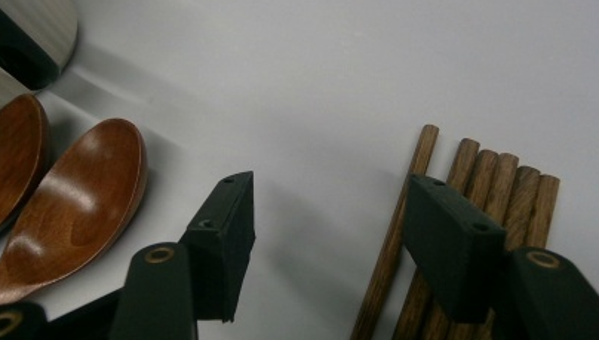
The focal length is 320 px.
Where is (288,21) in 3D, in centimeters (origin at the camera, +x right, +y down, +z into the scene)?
(-0.6, -7.6, 16.4)

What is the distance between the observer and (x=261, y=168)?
0.132 metres

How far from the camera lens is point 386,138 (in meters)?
0.133

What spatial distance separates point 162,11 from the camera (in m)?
0.175

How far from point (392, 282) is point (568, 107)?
10.4 cm

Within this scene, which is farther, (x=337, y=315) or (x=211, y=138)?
(x=211, y=138)

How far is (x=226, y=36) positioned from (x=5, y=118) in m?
0.102

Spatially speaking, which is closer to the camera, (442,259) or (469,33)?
(442,259)

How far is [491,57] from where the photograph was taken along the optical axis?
0.145 meters

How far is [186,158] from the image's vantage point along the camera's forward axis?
13.7 centimetres

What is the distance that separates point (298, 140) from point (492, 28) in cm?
10.8

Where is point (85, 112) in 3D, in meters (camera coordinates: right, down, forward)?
(-0.101, -0.027, 0.151)

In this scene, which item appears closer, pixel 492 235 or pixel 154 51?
pixel 492 235

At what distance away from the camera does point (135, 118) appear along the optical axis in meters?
0.147

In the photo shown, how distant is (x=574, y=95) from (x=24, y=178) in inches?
9.08

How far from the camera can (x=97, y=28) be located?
0.174 m

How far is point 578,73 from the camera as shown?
0.454ft
